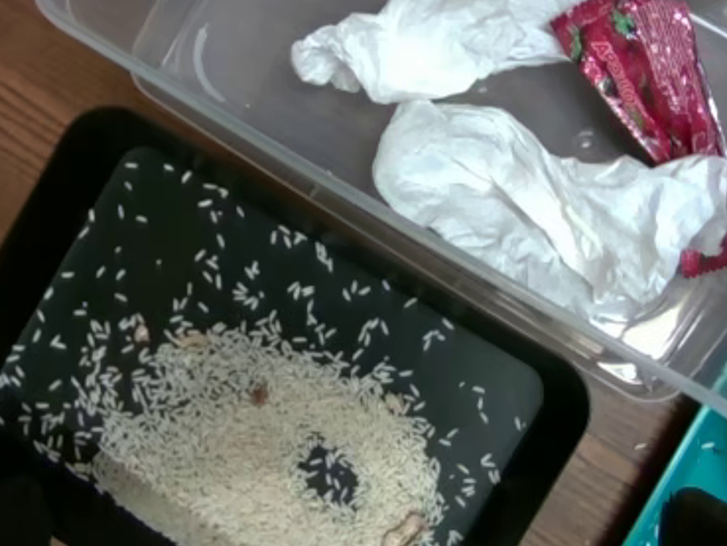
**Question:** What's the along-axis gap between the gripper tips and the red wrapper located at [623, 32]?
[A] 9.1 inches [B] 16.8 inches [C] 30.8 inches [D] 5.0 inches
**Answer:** A

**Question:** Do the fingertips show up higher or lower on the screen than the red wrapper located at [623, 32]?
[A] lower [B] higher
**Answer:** A

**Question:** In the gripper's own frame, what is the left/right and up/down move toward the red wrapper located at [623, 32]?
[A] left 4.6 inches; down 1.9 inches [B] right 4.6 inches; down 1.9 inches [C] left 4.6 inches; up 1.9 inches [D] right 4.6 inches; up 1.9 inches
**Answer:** D

